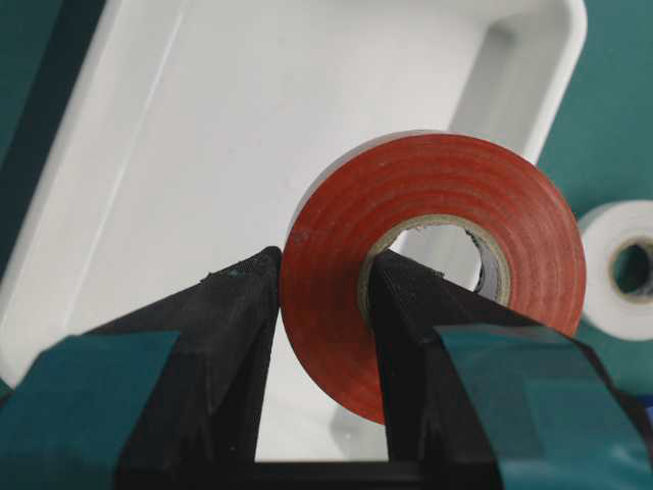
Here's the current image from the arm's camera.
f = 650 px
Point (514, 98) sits 0.345 m from the camera.
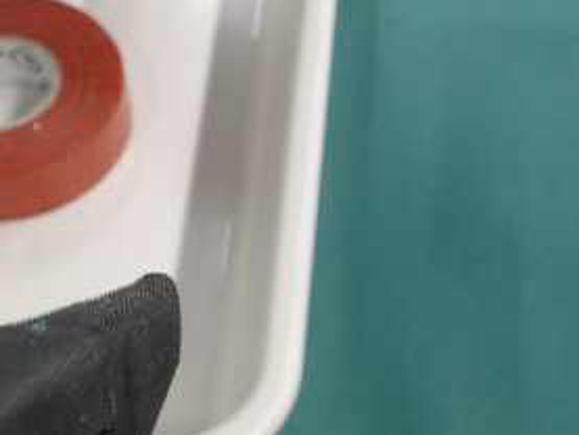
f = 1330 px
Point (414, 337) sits 0.374 m from the camera.
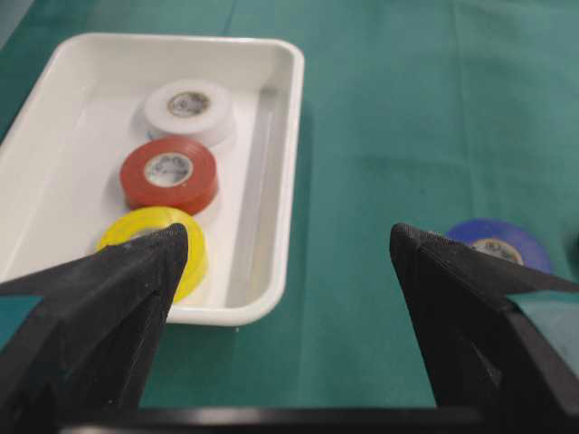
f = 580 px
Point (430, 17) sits 0.616 m from the camera.
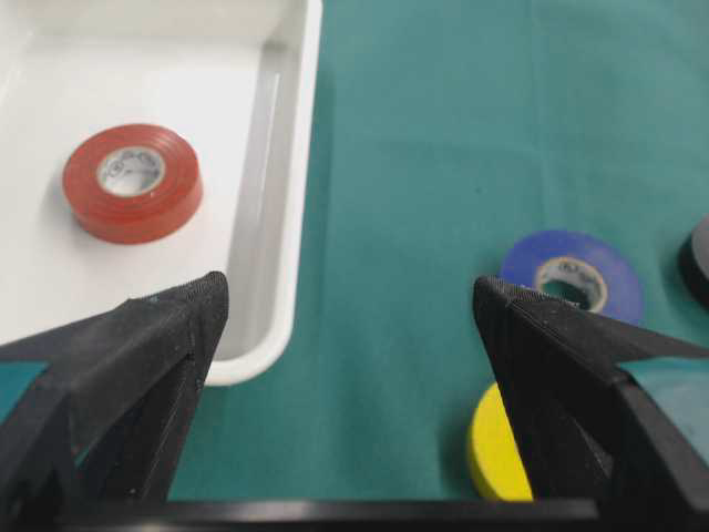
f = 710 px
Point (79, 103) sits 0.448 m from the camera.
